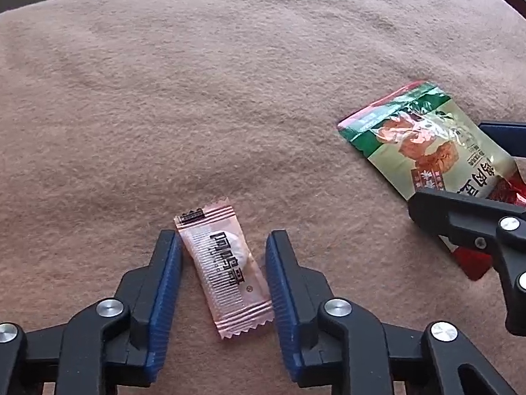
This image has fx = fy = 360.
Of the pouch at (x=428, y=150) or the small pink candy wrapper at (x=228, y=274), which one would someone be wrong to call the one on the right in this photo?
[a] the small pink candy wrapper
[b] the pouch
a
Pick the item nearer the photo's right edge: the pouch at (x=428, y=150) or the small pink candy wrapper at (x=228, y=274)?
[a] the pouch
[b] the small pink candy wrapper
a
